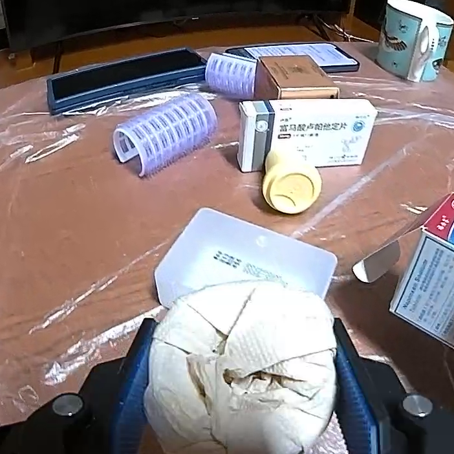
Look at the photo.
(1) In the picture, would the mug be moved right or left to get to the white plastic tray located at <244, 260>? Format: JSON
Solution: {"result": "left"}
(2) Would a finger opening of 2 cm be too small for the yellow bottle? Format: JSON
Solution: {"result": true}
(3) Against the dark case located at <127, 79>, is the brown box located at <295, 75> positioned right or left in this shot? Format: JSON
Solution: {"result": "right"}
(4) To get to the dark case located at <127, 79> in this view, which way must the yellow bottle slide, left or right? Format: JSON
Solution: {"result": "left"}
